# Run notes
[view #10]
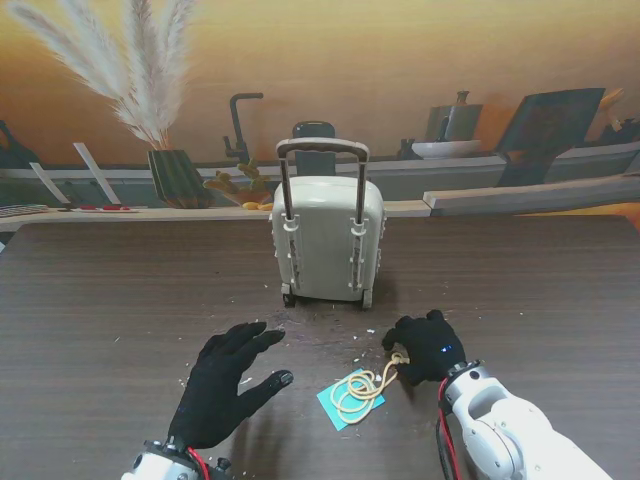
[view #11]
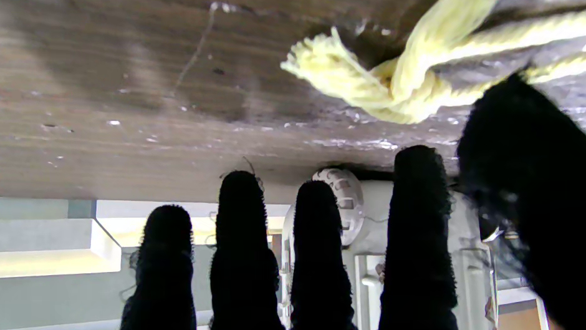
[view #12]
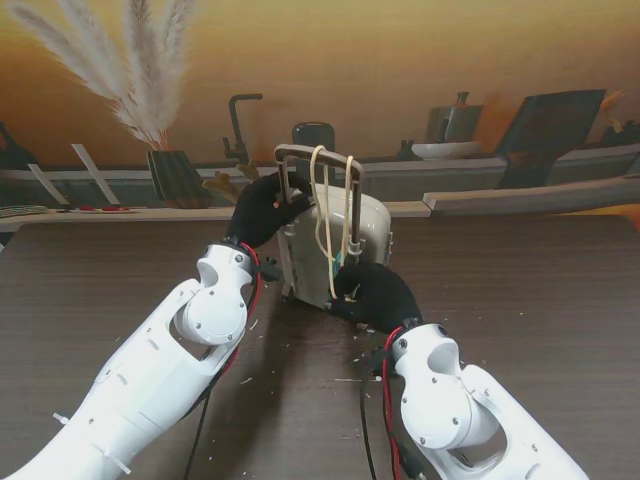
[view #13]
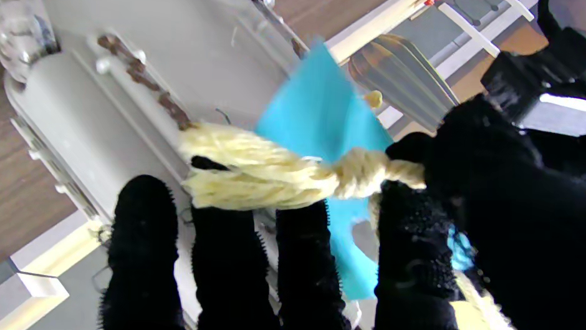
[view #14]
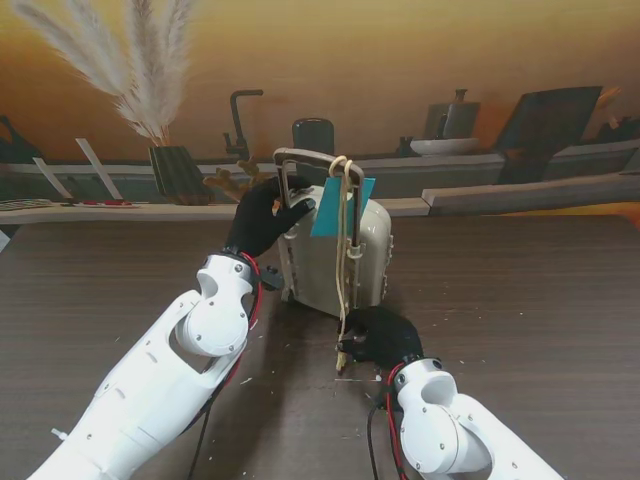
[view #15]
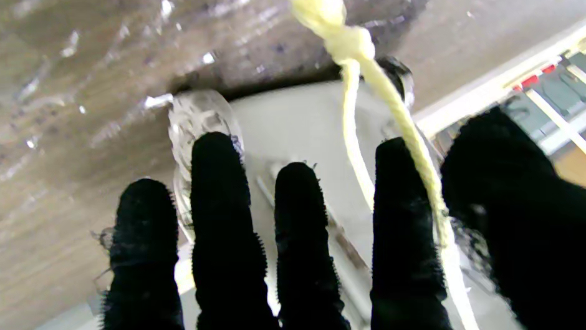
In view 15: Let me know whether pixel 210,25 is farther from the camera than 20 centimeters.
no
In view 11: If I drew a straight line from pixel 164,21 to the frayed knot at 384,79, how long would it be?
around 6.0 centimeters
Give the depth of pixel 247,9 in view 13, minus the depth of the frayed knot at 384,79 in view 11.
15.6 centimeters
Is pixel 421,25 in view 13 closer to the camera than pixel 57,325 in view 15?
no
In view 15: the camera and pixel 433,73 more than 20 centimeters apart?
yes
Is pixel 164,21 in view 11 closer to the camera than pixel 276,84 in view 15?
yes
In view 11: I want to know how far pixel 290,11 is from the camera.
around 8.0 centimeters
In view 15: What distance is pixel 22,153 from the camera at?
around 17.2 centimeters
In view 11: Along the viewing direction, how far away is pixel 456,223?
around 30.9 centimeters
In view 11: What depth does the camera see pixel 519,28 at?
around 8.1 centimeters
